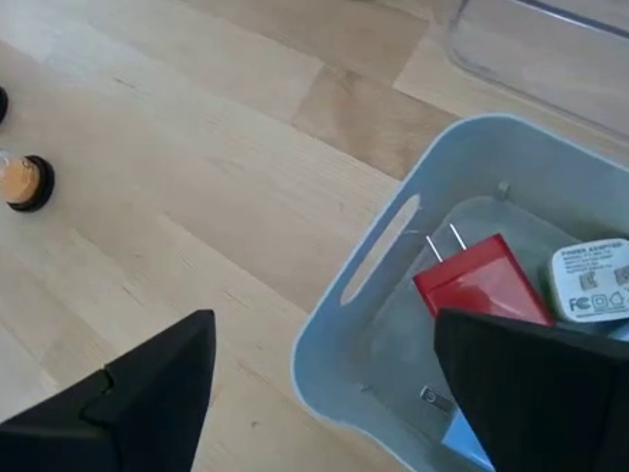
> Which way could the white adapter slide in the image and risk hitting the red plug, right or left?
left
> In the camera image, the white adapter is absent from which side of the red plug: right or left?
left
